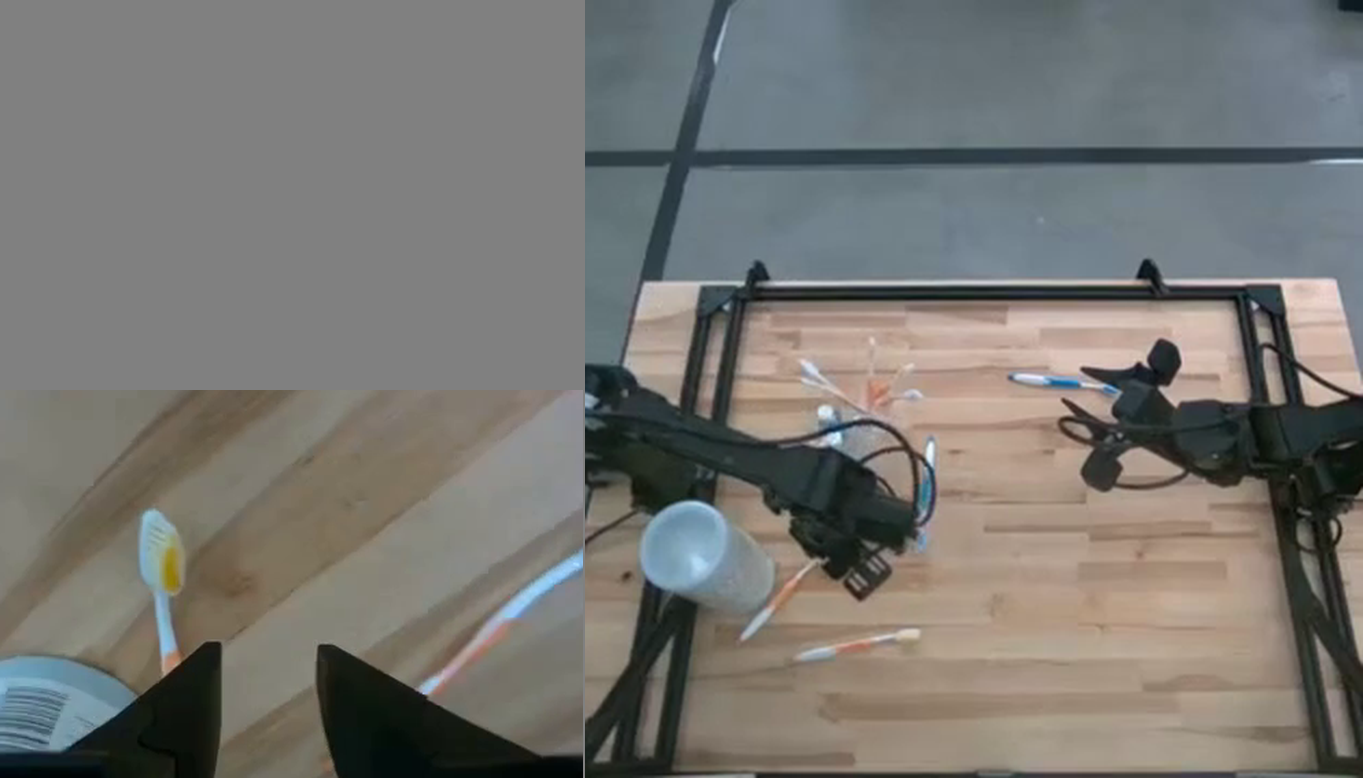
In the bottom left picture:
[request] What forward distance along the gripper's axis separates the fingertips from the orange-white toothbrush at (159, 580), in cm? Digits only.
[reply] 6.5
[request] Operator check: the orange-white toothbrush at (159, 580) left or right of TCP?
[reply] left
